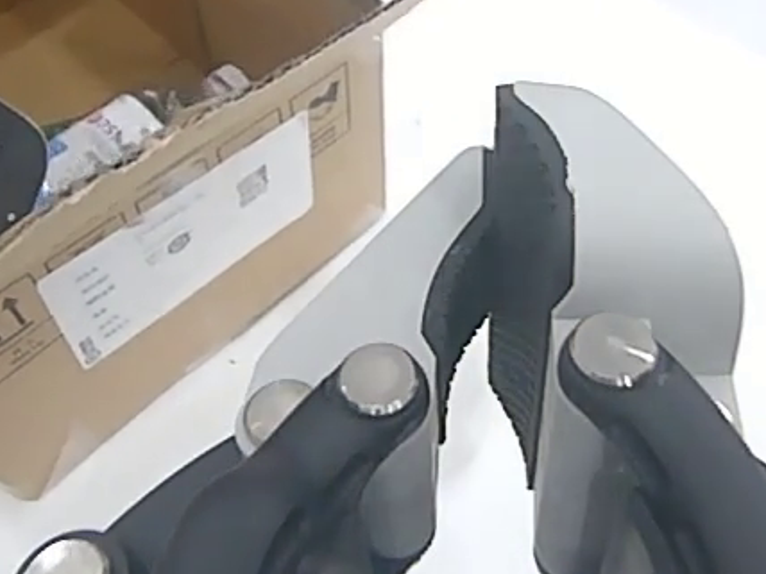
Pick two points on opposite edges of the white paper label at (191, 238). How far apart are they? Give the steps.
True size ≈ 12.0 cm
Edges: (61, 326), (311, 159)
Apparent size = √((311 - 61)² + (326 - 159)²) = 301 px
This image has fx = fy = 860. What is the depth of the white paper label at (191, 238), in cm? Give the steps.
Distance = focal length × true size / apparent size = 860 × 12.0 / 301 = 34.3 cm
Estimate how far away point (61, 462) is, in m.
0.396
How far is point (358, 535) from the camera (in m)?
0.082
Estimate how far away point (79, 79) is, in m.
0.549
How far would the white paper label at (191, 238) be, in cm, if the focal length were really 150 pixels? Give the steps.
Distance = focal length × true size / apparent size = 150 × 12.0 / 301 = 6.0 cm
